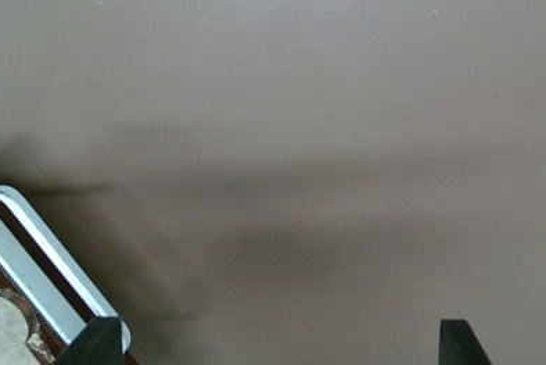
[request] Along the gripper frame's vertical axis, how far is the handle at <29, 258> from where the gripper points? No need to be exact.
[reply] Move the gripper 9 centimeters down.
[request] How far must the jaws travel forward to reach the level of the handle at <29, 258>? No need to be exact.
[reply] 24 centimeters more.
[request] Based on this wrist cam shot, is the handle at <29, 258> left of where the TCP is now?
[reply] yes
